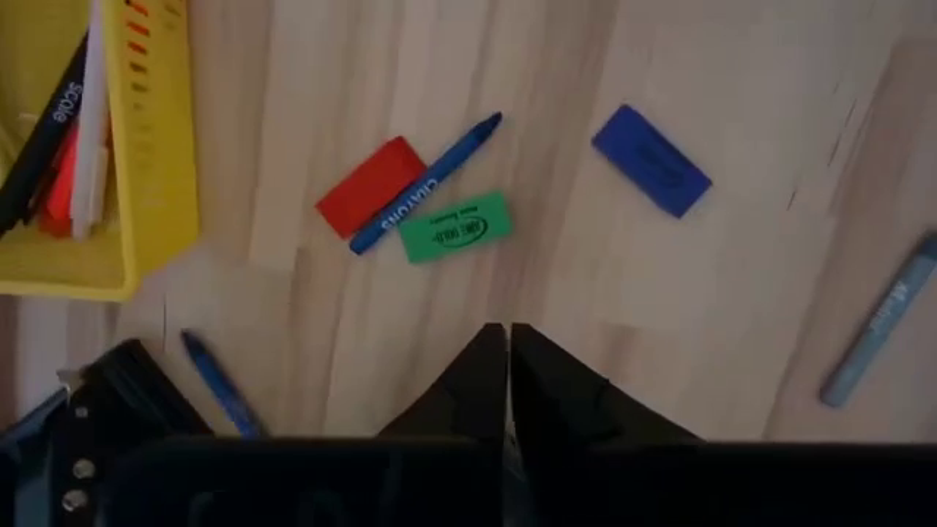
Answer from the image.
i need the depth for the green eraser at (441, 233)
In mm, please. 210 millimetres
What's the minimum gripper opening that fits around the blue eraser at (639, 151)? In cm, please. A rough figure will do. 2 centimetres
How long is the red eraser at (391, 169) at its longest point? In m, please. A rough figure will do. 0.05 metres
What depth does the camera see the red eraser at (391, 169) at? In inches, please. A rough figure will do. 8 inches
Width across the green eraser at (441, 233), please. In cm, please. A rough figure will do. 2 centimetres
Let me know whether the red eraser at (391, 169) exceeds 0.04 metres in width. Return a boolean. False
